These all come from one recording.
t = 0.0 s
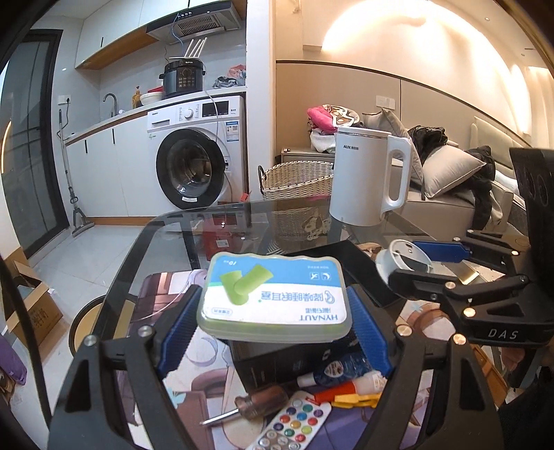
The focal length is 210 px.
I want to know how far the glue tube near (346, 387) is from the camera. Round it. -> 0.15 m.
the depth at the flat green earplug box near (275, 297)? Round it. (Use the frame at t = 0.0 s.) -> 0.11 m.
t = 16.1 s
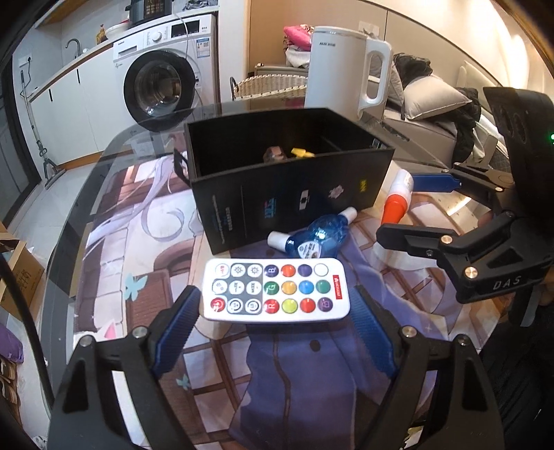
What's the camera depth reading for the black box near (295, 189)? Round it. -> 0.16 m.
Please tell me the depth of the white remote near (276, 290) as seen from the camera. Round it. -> 0.12 m.
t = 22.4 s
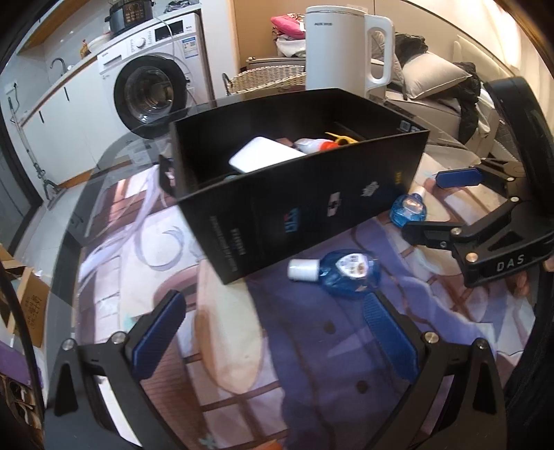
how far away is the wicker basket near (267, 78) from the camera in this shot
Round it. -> 0.92 m.
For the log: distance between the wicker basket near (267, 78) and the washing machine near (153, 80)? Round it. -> 0.65 m.
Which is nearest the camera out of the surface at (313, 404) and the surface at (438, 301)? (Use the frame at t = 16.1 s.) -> The surface at (313, 404).
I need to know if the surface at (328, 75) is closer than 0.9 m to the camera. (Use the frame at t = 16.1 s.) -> Yes.
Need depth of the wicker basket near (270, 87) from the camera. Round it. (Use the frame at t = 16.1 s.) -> 1.01 m.
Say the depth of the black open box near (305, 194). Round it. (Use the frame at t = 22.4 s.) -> 0.11 m.
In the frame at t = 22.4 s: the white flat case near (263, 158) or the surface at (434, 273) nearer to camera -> The surface at (434, 273).
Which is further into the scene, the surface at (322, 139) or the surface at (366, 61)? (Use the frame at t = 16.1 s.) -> The surface at (366, 61).
